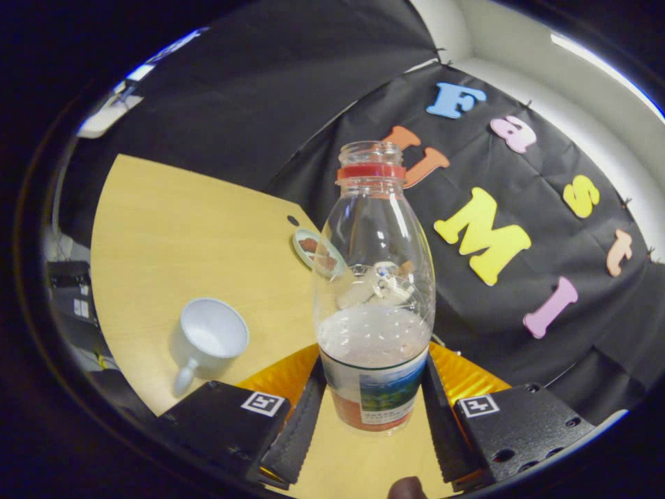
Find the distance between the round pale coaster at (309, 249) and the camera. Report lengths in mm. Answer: 746mm.
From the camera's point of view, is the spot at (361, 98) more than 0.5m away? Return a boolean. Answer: True
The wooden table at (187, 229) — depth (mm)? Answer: 486mm.
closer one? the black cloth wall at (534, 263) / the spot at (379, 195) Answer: The spot at (379, 195).
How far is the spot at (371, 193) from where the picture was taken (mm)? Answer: 95mm.
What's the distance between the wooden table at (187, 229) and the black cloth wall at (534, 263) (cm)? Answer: 118cm.
